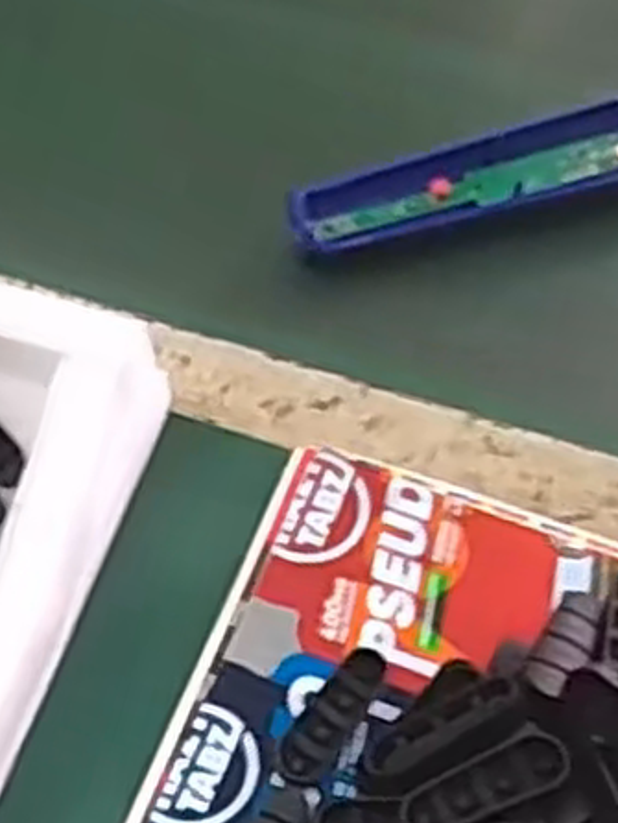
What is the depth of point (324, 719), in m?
0.39
